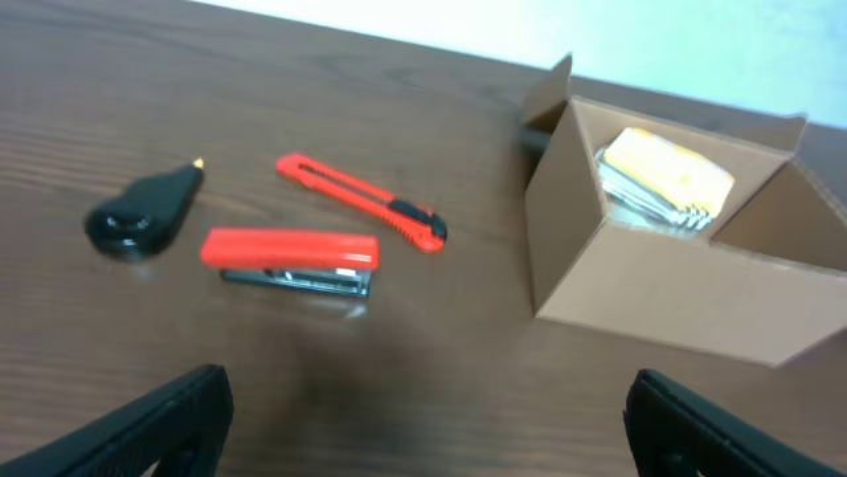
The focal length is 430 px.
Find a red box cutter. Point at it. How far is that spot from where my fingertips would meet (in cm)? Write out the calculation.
Where the fingertips would meet: at (423, 392), depth ≈ 9.5 cm
Red box cutter: at (416, 220), depth ≈ 32.3 cm
Ahead = object depth - fingertip depth = 32.3 - 9.5 = 22.8 cm
Right of the fingertips ≈ -0.7 cm
Down from the fingertips ≈ -4.8 cm
Straight-line distance = √(ahead² + right² + down²) = √(22.8² + (-0.7)² + (-4.8)²) = 23.3 cm
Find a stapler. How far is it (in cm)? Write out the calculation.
Pixel: (324, 263)
Edge pixels: (202, 246), (377, 268)
Span in pixels = √((377 - 202)² + (268 - 246)²) = 176 px
Physical span ≈ 10.3 cm
Depth = focal length × physical span / span in pixels = 430 × 10.3 / 176 = 25.2 cm
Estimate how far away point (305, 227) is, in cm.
31.3
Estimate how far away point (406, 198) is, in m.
0.36
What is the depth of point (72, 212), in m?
0.28
